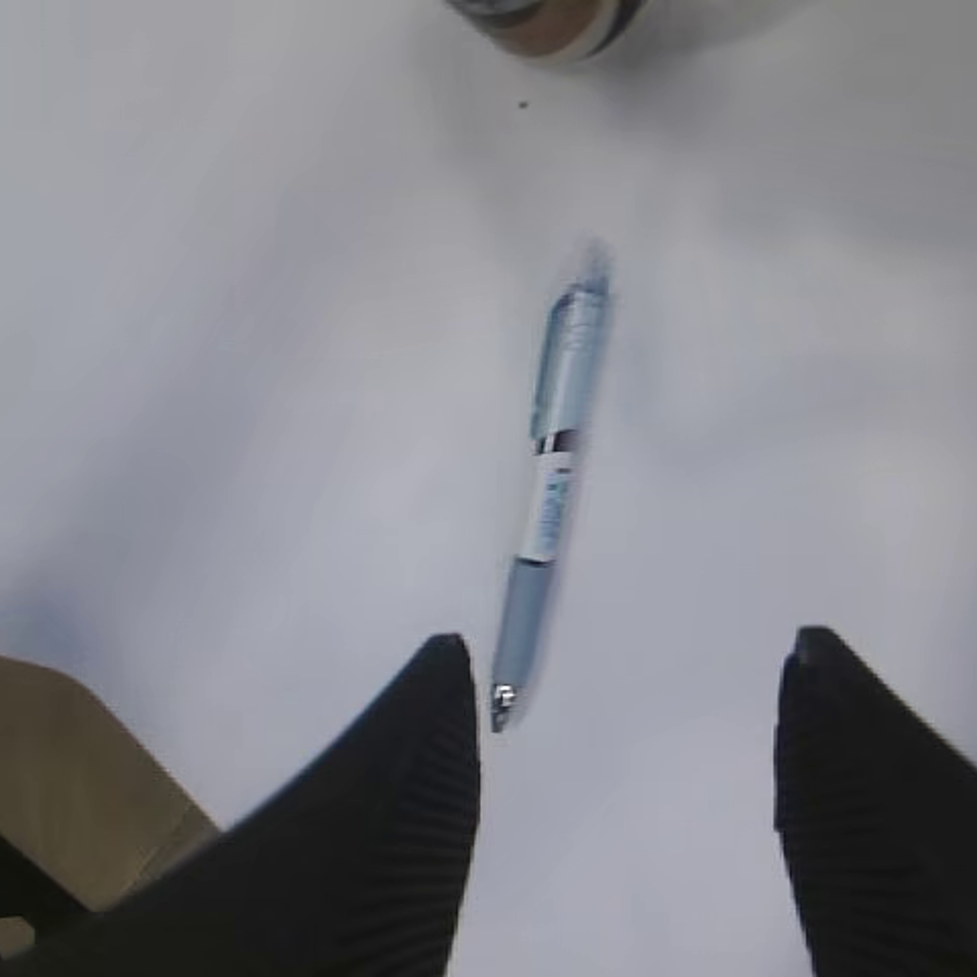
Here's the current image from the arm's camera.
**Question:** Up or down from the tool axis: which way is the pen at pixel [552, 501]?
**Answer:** The gripper should go down.

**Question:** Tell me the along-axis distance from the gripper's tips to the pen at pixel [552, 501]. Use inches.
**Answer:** Around 6.4 inches to go.

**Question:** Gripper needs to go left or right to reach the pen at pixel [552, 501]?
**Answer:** Left, judging by the image.

